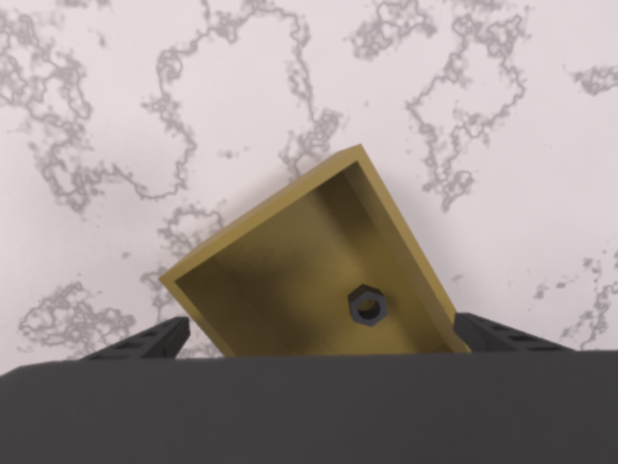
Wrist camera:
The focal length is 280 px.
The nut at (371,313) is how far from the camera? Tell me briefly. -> I'd say 16.1 cm.
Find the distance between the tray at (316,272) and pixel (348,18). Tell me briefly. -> Straight line: 12.7 cm.
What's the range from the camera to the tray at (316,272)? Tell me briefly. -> The camera is 15.8 cm from the tray at (316,272).
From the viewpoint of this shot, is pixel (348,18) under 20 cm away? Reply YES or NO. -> YES
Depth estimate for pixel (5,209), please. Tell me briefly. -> I'd say 14.3 cm.
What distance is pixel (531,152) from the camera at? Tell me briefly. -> 15.4 cm from the camera.
